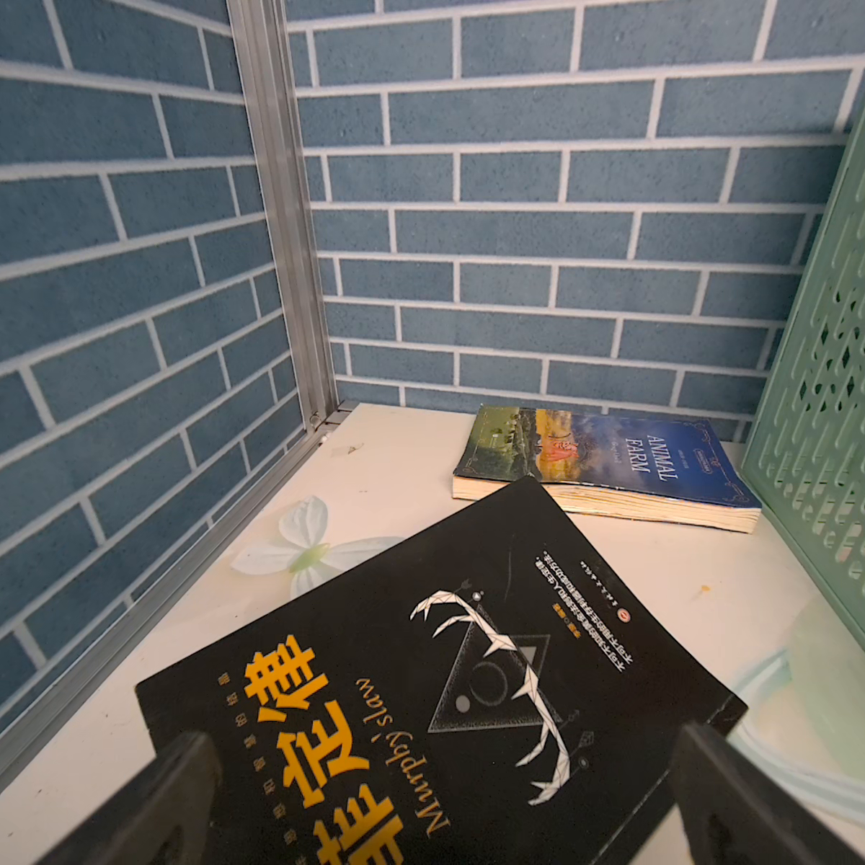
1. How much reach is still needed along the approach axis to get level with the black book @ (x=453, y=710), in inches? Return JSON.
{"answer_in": 2.8}
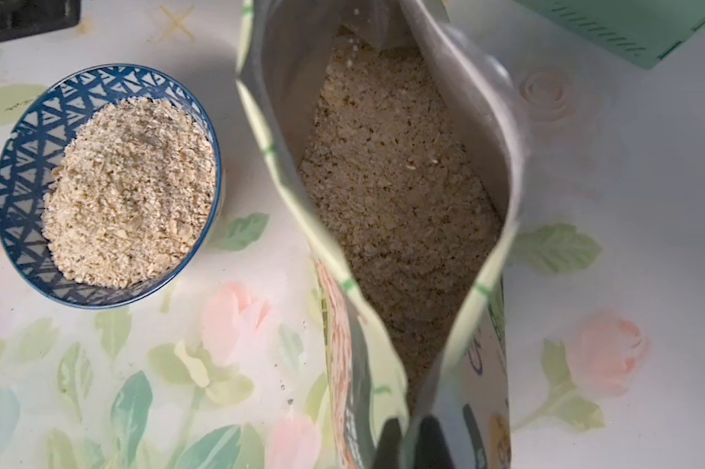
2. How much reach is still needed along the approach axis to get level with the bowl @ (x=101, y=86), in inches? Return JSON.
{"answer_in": 7.6}
